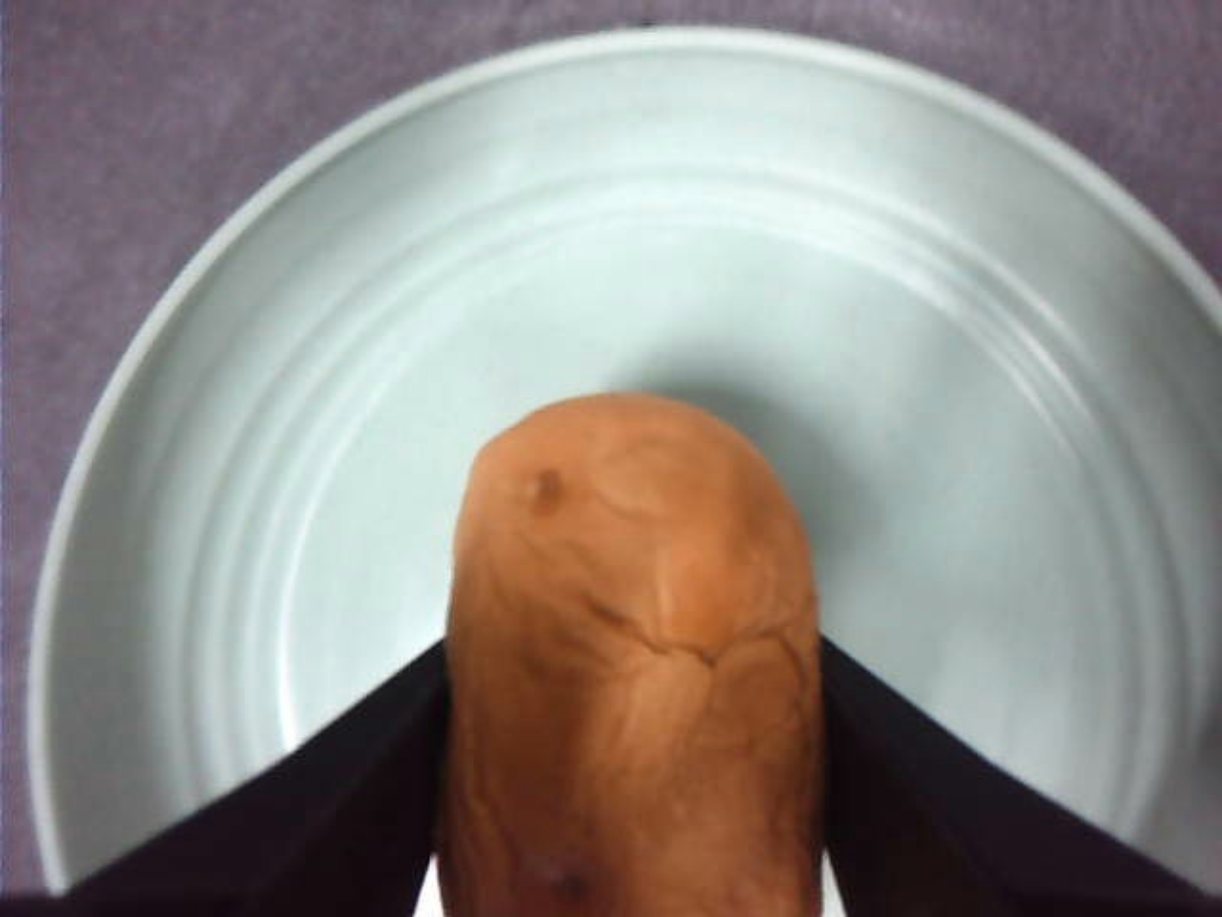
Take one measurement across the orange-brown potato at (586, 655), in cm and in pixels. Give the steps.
Physical size ≈ 4.4 cm
Edge pixels: (447, 655), (816, 655)
Size in the image = 816 - 447 = 369 px
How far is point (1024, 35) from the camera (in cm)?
15.9
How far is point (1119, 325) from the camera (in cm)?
13.5
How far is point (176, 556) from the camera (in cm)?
15.2
